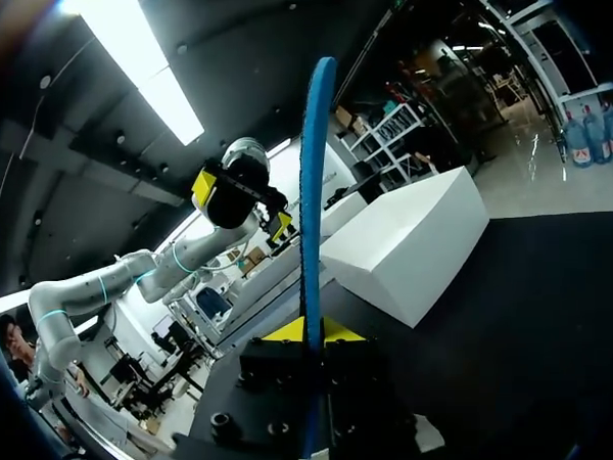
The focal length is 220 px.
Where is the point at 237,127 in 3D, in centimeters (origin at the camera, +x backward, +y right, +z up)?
(-416.2, -152.0, 225.6)

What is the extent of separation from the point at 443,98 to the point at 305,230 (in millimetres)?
3884

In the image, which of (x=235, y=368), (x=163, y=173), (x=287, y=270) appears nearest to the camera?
(x=235, y=368)

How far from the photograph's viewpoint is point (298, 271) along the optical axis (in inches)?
48.64

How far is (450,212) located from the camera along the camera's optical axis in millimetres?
314

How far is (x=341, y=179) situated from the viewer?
476.1 centimetres

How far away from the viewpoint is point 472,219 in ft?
1.088

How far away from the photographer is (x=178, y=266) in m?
0.515

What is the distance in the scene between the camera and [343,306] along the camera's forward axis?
21.38 inches

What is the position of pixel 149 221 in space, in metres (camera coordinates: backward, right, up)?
(-4.184, -3.792, 0.254)

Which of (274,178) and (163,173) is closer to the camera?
(163,173)

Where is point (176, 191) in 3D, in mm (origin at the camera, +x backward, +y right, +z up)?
(-4001, -2827, 855)

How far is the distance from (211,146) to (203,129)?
2.290 m

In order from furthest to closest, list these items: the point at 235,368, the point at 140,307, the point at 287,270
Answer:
the point at 140,307
the point at 287,270
the point at 235,368

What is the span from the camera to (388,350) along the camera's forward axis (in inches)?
11.74

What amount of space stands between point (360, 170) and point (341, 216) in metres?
3.261

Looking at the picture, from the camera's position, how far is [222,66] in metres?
2.252

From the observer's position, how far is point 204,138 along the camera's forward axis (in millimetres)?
3659

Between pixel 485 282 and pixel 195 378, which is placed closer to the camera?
pixel 485 282

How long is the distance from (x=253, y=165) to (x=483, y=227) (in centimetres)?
46.6

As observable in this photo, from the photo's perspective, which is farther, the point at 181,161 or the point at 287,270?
the point at 181,161

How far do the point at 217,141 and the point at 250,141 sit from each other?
445.7 cm

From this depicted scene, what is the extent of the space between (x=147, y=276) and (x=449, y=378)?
29.89 inches
